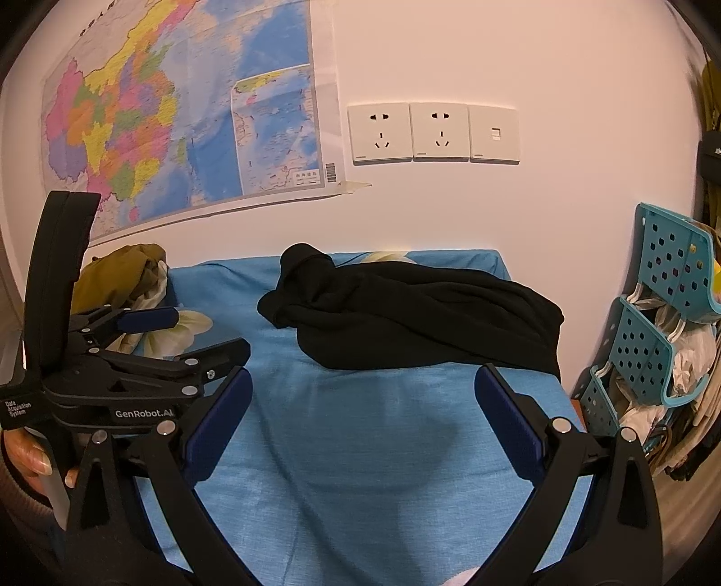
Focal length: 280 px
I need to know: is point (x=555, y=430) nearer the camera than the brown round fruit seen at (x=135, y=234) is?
I can't spot any brown round fruit.
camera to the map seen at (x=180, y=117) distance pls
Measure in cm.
around 31.8 centimetres
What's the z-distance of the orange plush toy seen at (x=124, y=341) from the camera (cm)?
I don't see an orange plush toy.
